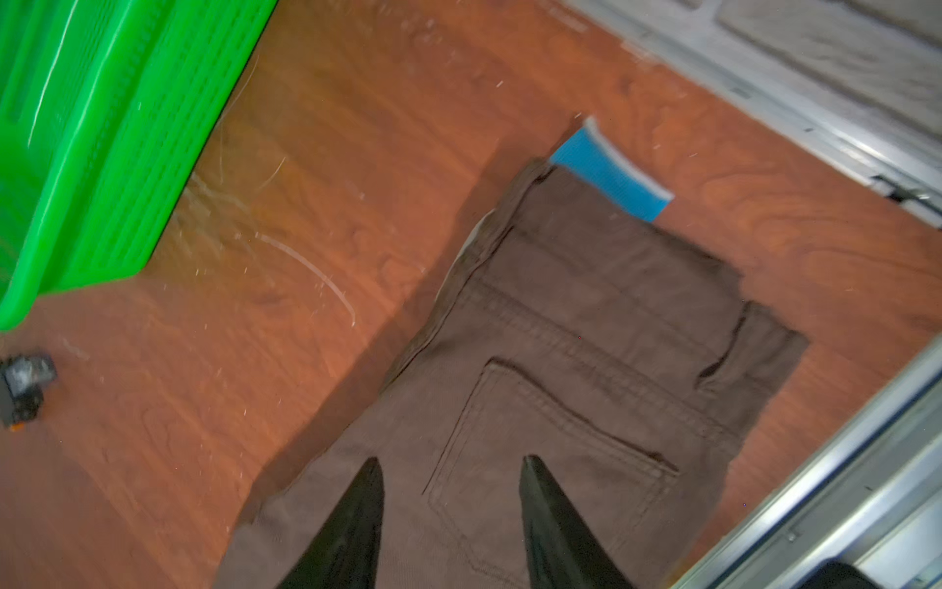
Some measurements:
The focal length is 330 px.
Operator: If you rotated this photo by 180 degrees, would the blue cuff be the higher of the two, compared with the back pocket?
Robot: no
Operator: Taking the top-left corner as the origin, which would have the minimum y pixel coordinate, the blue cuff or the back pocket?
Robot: the blue cuff
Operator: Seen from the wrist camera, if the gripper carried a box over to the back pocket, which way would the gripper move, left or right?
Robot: right
